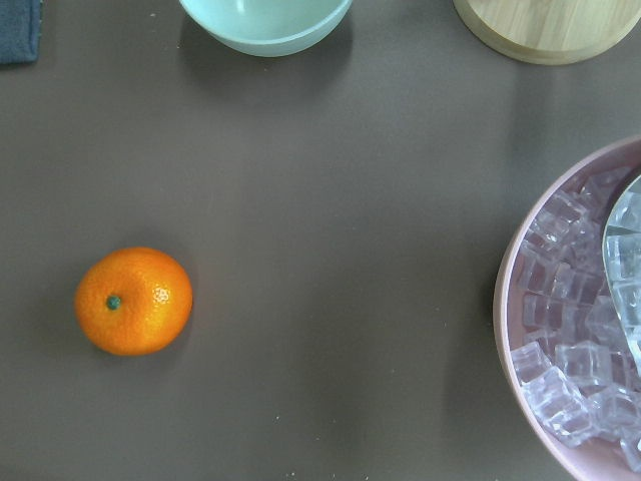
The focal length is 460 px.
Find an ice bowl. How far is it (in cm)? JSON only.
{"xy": [593, 461], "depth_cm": 26.2}
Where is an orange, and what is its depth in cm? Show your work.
Position in the image: (132, 305)
Endpoints: (93, 342), (174, 261)
Size in the image = √((174 − 93)² + (342 − 261)²) = 115 px
Actual size ≈ 7.2 cm
Distance from the camera = focal length × actual size / size in the image = 460 × 7.2 / 115 = 28.8 cm
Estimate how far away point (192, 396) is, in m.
0.336
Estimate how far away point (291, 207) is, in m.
0.348
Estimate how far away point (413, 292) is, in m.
0.334
